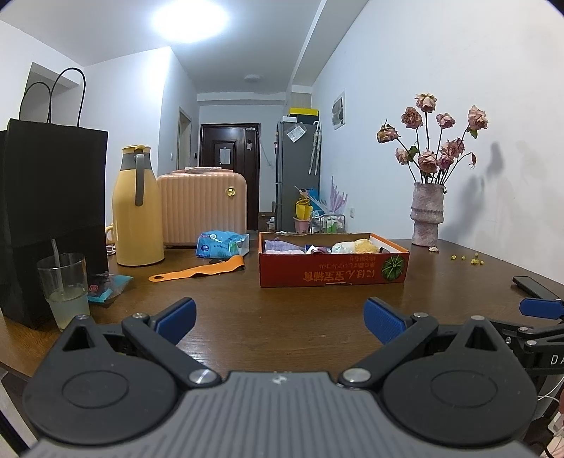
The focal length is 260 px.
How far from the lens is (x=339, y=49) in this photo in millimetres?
2257

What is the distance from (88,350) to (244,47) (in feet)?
11.796

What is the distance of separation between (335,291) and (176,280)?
33.0 centimetres

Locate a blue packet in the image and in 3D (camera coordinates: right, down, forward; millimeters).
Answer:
[222,245], at (-155, 27, 694)

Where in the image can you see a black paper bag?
(53, 211)

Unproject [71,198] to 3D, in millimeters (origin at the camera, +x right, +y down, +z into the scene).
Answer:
(-365, -64, 348)

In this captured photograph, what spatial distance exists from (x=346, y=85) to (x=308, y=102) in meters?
1.678

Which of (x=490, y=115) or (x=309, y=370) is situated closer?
(x=309, y=370)

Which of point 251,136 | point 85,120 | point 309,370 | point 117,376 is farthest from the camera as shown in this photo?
point 251,136

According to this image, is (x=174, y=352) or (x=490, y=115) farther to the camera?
(x=490, y=115)

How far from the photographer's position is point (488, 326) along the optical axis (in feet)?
0.229

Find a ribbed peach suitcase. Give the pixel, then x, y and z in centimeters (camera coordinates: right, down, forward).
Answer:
(203,208), at (-23.7, -8.2, 78.0)

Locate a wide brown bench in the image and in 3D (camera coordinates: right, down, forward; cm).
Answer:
[282, 317], at (0.3, 12.9, 39.8)

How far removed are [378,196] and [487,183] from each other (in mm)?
1002

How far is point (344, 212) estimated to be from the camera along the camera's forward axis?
2446mm

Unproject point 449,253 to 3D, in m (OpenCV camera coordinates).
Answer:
(0.594, 0.063, 0.788)

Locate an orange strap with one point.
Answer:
[207,269]

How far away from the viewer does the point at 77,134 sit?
1.117 feet

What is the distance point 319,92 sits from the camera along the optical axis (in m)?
3.223

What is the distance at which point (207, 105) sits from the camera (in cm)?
456.8

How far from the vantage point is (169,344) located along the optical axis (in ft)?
0.235

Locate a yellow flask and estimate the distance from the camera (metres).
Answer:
(138, 208), 0.573 metres

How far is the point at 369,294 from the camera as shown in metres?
0.484
